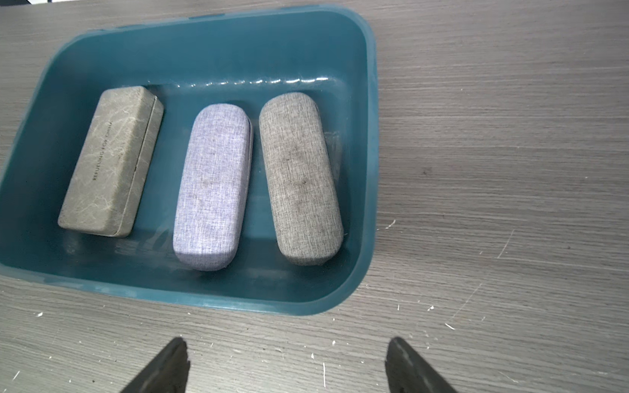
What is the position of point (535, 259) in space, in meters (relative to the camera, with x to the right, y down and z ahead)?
(0.177, 0.048, 0.218)

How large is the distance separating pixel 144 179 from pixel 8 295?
224mm

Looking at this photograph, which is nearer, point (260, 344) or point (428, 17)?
point (260, 344)

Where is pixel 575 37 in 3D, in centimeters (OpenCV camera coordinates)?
(25.4, -14.5, 27.4)

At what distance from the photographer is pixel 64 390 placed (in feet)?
0.770

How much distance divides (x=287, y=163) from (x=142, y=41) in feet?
0.707

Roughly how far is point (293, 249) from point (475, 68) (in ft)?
0.837

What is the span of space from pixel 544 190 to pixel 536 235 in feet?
0.126

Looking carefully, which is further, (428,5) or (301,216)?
(428,5)

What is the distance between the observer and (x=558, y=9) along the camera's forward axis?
286mm

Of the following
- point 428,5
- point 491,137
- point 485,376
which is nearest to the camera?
point 485,376

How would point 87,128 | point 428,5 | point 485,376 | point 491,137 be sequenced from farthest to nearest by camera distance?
point 428,5
point 87,128
point 491,137
point 485,376

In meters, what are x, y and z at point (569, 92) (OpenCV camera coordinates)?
(0.235, -0.090, 0.257)

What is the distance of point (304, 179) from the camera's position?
0.703 feet

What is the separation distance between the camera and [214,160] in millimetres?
231

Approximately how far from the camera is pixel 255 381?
21.6cm

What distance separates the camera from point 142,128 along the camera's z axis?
26.0 cm

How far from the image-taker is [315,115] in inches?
9.26

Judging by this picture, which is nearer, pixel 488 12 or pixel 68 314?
pixel 68 314

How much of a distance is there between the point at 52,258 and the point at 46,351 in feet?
0.350

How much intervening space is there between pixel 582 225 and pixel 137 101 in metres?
0.423

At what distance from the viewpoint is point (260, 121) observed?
9.54 inches

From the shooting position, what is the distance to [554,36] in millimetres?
277
